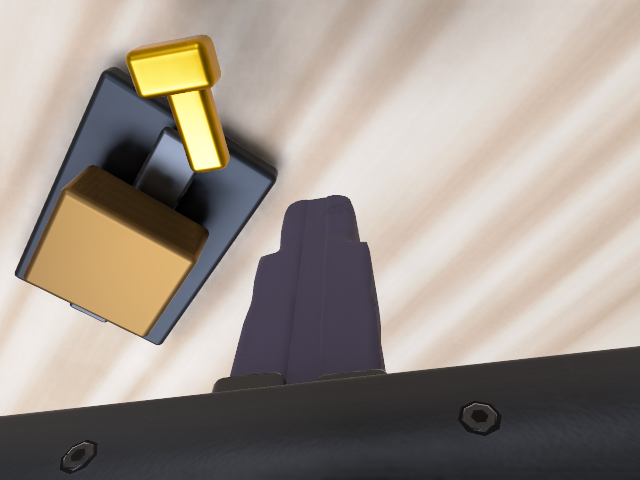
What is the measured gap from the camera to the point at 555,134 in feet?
0.68

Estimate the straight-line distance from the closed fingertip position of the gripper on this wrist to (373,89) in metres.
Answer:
0.08

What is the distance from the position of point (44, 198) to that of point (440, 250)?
190mm

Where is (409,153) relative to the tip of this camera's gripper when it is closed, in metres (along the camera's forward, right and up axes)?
(0.060, 0.038, 0.033)

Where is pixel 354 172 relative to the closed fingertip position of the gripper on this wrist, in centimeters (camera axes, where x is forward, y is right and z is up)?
(6.6, 1.4, 2.6)

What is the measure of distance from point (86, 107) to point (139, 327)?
0.306 feet

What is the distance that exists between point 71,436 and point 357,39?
0.17 meters

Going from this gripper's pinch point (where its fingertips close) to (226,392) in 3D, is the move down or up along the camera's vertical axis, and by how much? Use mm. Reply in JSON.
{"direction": "down", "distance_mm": 26}

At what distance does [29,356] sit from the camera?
284 millimetres

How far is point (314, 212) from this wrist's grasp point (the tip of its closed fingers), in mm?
14

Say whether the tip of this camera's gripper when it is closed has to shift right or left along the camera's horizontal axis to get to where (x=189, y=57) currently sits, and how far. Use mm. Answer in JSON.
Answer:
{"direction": "left", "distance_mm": 40}

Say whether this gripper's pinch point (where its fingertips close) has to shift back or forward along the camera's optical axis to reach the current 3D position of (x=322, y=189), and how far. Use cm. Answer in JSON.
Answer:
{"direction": "forward", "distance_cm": 7.0}

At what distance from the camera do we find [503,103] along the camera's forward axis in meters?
0.20

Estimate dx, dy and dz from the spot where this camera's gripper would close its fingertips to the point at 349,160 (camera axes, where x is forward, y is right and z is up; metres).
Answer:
(0.063, 0.012, 0.031)

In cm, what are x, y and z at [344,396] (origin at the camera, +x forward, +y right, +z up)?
(6.3, 0.3, -2.0)

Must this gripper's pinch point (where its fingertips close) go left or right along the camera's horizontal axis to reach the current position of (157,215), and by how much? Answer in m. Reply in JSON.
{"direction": "left", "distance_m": 0.067}

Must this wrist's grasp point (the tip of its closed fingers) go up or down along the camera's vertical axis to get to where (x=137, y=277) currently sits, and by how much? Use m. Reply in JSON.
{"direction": "down", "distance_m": 0.020}

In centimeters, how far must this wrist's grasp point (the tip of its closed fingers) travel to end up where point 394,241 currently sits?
9.0

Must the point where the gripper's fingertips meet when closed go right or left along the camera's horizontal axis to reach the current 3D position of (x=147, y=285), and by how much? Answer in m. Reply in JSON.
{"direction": "left", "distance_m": 0.071}

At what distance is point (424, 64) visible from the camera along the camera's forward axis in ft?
0.64
